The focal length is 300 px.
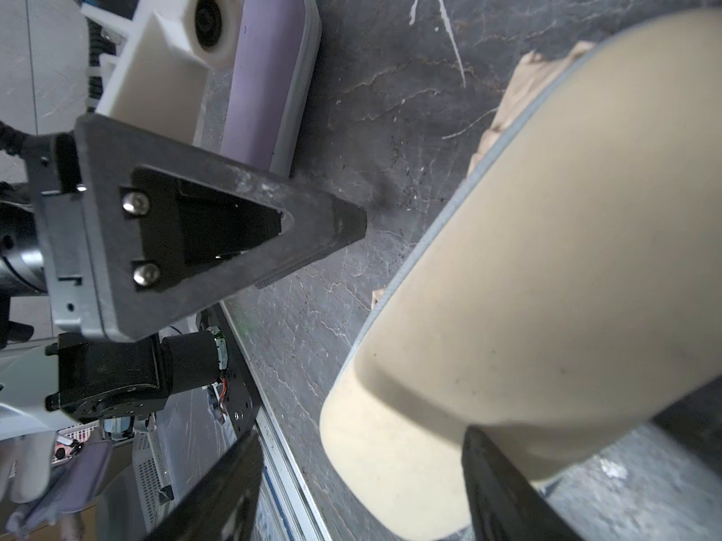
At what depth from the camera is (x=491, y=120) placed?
5.55 inches

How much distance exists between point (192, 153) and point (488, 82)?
0.131 meters

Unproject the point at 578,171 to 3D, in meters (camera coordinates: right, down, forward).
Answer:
(0.052, -0.022, 0.071)

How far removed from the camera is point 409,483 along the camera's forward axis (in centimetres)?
11.5

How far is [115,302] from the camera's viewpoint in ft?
0.340

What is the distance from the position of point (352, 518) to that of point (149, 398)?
23.1 cm

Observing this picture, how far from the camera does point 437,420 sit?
3.95 inches

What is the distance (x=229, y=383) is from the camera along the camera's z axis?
363 millimetres

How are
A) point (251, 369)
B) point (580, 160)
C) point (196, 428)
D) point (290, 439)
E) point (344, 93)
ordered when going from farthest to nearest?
point (196, 428) > point (251, 369) > point (290, 439) > point (344, 93) > point (580, 160)

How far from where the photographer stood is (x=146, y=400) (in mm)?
310

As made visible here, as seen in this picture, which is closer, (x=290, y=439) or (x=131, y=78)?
(x=131, y=78)

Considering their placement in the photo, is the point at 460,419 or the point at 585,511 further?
the point at 585,511

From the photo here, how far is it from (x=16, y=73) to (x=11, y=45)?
1.07 inches

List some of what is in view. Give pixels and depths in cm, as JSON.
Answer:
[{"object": "lilac sleeve", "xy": [268, 79], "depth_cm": 21.7}]

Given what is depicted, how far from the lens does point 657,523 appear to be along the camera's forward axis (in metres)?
0.104

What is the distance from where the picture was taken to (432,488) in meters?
0.111

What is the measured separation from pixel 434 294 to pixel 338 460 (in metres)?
0.085

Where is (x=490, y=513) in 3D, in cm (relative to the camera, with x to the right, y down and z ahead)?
(3.3, 5.7, 7.6)
